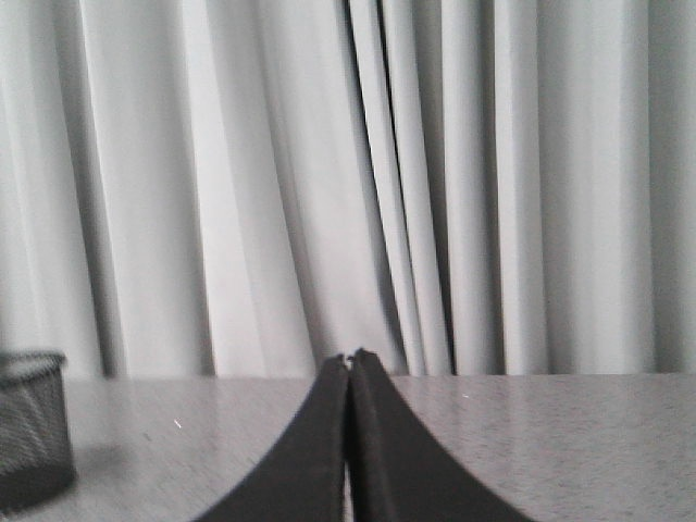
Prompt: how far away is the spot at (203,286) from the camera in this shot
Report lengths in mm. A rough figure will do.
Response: 710 mm.

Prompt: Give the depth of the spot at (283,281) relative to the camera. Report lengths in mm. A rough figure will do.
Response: 656 mm.

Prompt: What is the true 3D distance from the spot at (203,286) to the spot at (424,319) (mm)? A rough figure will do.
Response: 295 mm.

